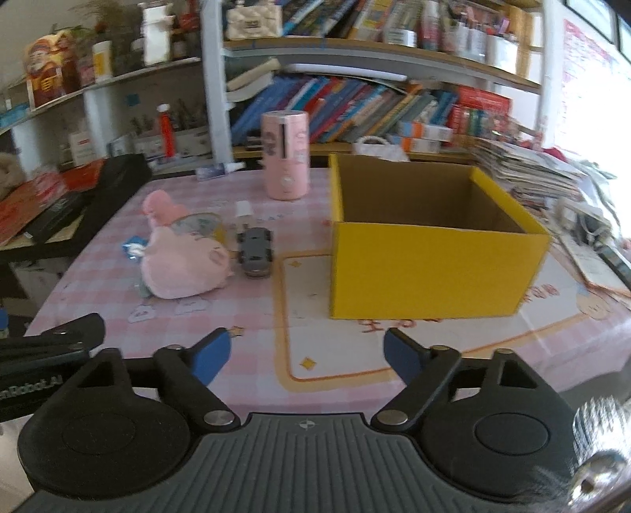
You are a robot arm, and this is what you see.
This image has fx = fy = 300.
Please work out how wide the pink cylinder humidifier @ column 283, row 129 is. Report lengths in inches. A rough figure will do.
~3 in

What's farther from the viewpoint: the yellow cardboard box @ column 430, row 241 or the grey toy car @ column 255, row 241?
The grey toy car

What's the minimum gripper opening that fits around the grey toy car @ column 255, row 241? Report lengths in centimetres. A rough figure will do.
~4 cm

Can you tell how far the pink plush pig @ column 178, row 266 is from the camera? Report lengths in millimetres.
~300 mm

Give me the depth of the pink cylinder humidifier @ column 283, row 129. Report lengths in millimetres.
~464 mm

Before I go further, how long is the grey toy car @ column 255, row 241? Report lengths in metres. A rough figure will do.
~0.06 m

